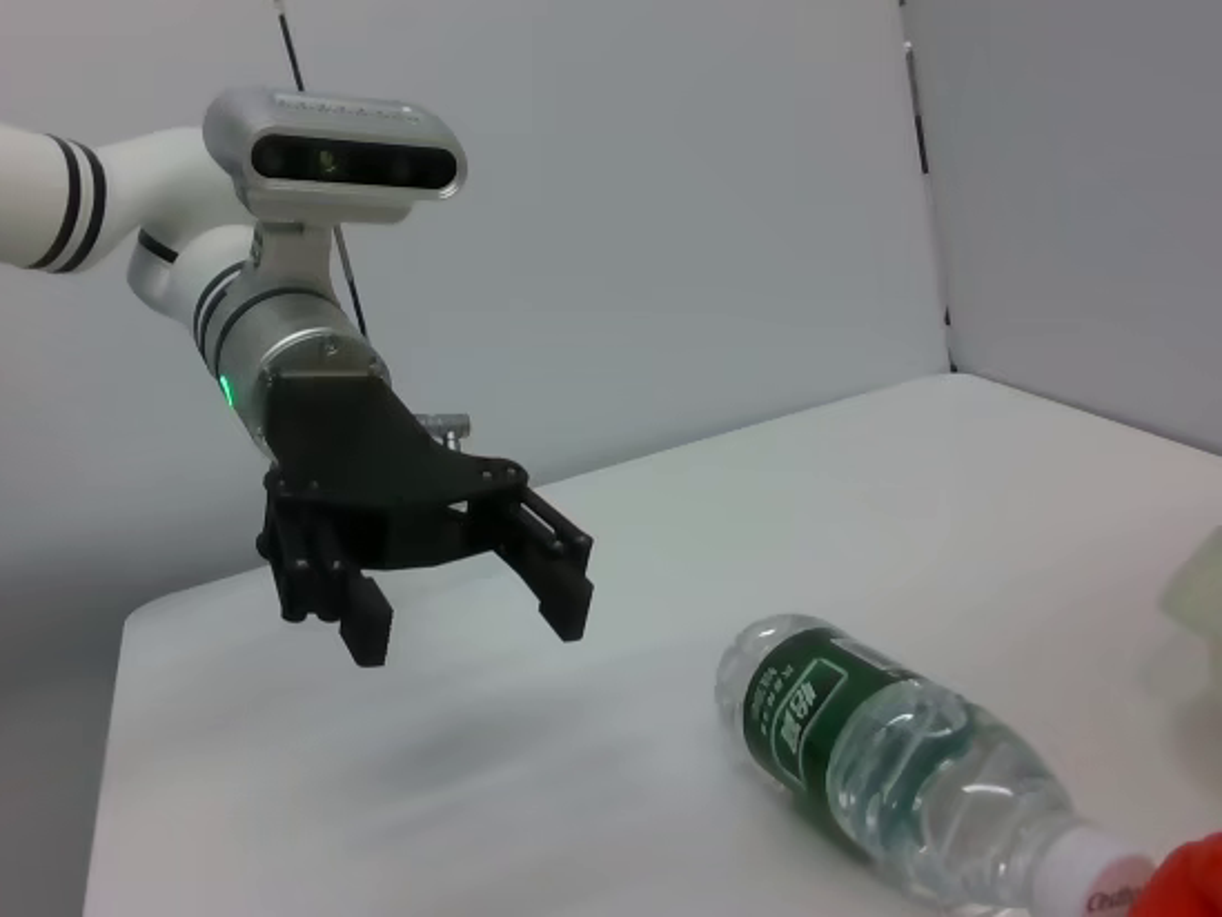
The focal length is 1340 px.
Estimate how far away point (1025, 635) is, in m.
0.597
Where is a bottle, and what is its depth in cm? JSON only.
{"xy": [889, 762], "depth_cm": 43.4}
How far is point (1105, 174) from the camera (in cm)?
76.7
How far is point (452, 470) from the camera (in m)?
0.471
